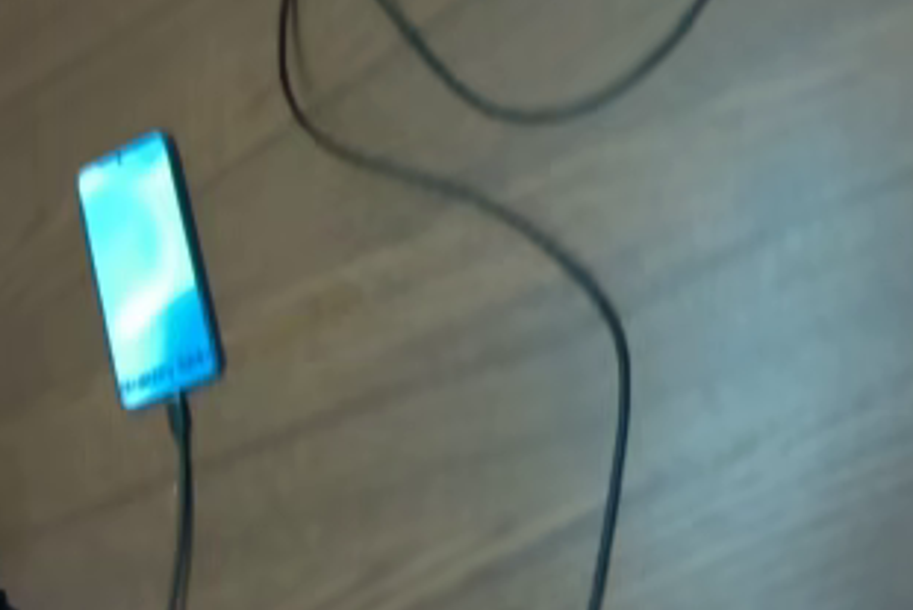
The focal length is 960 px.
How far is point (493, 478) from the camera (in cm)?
49.1
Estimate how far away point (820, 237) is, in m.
0.446
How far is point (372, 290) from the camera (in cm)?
53.0
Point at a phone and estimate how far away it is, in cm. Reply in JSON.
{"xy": [134, 195], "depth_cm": 59.1}
